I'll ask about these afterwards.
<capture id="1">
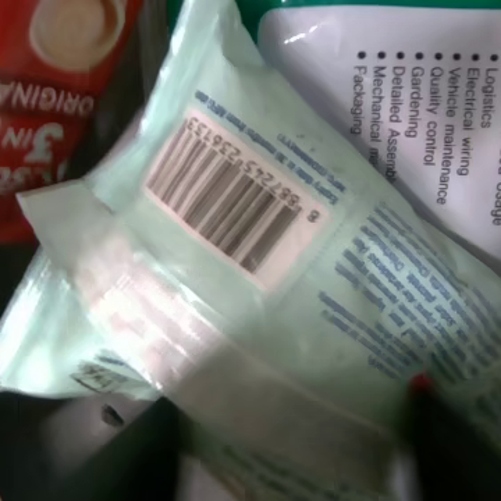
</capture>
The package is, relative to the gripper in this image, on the left.
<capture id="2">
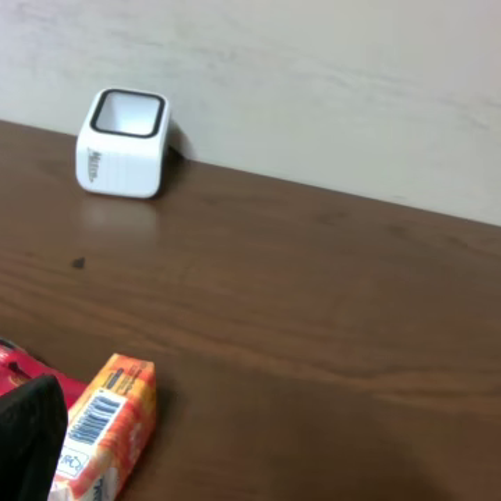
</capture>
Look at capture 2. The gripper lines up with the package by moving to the left.
